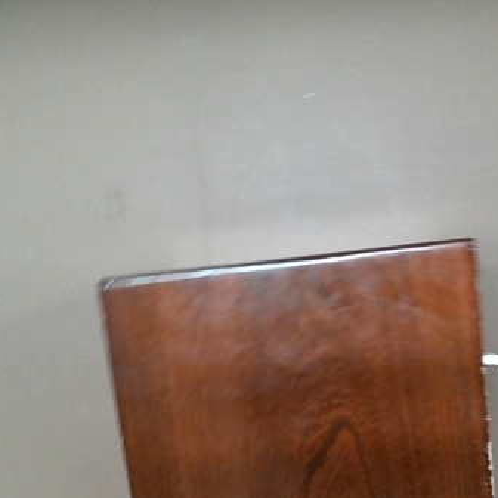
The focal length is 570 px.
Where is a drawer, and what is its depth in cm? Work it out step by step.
Location: (305, 464)
Endpoints: (131, 490), (487, 452)
Apparent span = √((487 - 131)² + (490 - 452)²) = 358 px
True span ≈ 25.1 cm
Depth = focal length · true span / apparent span = 570 · 25.1 / 358 = 40.0 cm
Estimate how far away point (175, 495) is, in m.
0.405
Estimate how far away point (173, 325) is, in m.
0.389
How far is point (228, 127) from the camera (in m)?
0.573
